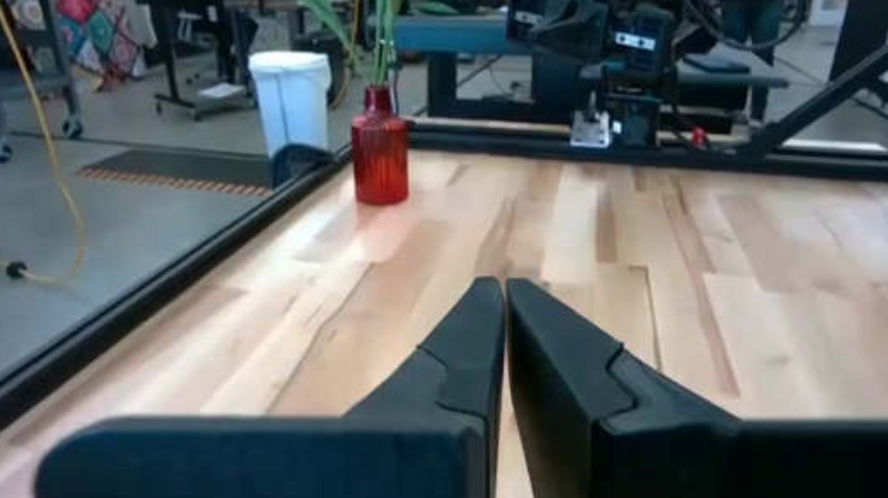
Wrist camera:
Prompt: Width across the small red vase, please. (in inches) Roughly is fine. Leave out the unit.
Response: 2

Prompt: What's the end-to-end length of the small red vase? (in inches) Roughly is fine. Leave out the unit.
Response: 5

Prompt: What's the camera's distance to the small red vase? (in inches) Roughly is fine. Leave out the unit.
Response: 23

